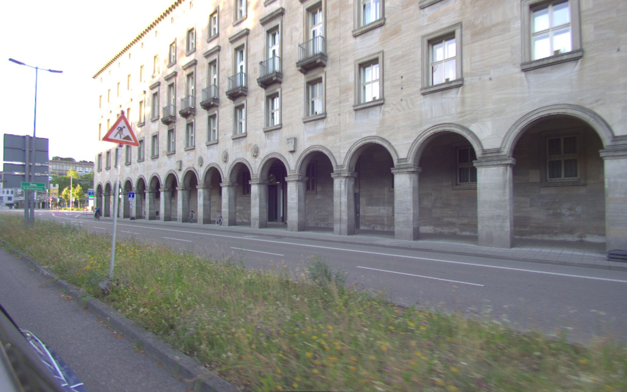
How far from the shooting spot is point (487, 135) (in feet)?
41.7

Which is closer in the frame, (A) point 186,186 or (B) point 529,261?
(B) point 529,261

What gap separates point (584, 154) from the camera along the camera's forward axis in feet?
43.9

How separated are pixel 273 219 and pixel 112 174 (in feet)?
90.3

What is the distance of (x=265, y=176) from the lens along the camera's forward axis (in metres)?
22.4

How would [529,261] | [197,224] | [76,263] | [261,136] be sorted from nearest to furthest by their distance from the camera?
1. [76,263]
2. [529,261]
3. [261,136]
4. [197,224]

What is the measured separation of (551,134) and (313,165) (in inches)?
545

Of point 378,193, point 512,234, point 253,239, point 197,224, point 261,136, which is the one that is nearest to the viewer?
point 512,234

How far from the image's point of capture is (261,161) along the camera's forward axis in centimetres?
2199

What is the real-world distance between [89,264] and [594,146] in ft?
58.4

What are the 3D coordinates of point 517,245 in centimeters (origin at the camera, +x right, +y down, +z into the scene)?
(822, 192, 1284)

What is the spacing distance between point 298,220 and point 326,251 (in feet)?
23.9

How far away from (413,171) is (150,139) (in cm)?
2947

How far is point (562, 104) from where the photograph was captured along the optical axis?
11.2 metres

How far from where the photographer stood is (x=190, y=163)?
28.5m

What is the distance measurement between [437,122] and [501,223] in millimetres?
4743

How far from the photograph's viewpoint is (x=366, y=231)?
774 inches

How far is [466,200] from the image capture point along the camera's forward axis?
16.4 m

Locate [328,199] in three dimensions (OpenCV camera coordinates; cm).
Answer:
(136, 30, 2237)

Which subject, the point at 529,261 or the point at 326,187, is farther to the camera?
the point at 326,187

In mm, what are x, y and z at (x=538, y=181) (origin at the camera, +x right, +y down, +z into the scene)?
(10202, -599, 14424)

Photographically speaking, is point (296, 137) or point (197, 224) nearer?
point (296, 137)

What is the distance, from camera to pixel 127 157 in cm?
3898
